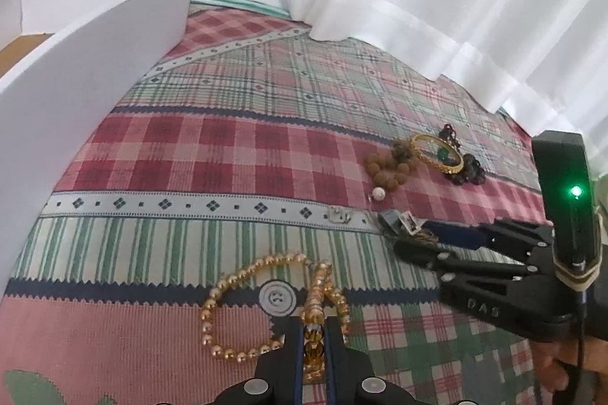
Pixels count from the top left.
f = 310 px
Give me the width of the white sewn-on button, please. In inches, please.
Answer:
About 0.9 inches.
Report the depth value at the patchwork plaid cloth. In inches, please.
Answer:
About 8.7 inches.
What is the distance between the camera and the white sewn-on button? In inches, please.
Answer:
About 7.2 inches.
